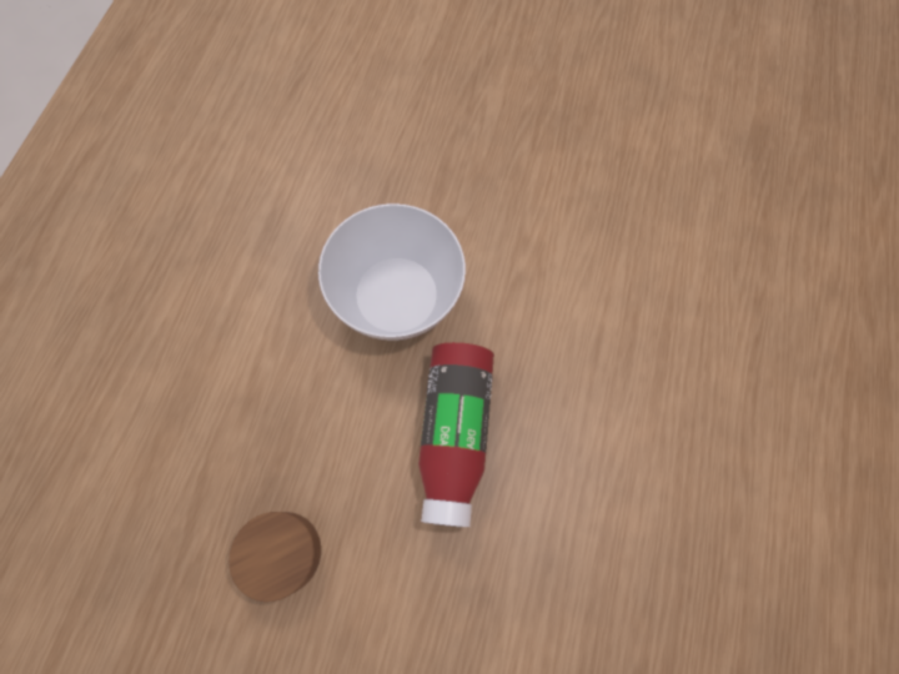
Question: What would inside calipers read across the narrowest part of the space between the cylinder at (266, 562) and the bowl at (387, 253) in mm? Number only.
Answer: 119

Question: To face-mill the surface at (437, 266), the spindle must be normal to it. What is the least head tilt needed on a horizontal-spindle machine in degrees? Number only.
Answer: 29

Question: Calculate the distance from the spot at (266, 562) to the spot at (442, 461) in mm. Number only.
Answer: 120

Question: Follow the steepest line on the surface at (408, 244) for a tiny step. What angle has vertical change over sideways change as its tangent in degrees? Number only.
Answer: 62

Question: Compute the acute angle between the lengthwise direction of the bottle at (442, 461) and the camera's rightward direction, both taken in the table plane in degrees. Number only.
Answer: 84

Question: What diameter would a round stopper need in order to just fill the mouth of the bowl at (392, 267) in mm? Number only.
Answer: 94

